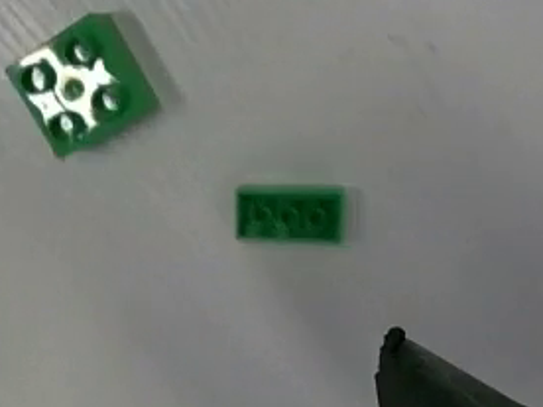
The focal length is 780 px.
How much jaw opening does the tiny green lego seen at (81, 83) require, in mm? approx. 34 mm
